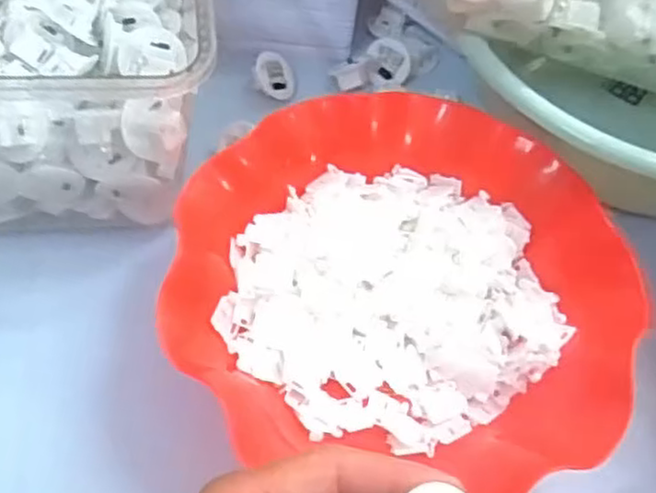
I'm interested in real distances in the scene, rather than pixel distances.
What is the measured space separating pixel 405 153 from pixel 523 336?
120 mm

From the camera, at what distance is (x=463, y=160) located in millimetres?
401

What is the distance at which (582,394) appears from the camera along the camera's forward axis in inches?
13.89

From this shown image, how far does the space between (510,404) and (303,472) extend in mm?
167

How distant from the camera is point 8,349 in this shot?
1.226 ft

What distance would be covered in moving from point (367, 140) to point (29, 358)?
21.9 centimetres

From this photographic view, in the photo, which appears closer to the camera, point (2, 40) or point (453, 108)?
point (2, 40)

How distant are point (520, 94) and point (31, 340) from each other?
291 millimetres

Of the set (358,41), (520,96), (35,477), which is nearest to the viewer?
(35,477)

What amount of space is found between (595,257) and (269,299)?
0.172 metres

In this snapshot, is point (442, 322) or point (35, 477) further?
point (442, 322)

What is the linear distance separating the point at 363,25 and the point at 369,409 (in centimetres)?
29.0

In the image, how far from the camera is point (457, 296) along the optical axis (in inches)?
14.99

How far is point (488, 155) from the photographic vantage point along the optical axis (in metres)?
0.397

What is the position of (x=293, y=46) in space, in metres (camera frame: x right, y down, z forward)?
(-0.023, -0.138, 0.490)

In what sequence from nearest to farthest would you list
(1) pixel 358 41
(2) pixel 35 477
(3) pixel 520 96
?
(2) pixel 35 477, (3) pixel 520 96, (1) pixel 358 41

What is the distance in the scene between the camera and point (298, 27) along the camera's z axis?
475mm

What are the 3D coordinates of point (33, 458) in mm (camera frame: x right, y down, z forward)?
(-144, 104, 343)

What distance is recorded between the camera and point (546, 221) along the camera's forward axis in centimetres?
38.7

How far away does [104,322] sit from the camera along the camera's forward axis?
15.17 inches

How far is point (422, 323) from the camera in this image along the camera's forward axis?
0.378m

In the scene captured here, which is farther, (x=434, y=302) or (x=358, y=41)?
(x=358, y=41)

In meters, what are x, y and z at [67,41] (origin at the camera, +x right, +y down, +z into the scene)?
(-0.131, -0.103, 0.354)
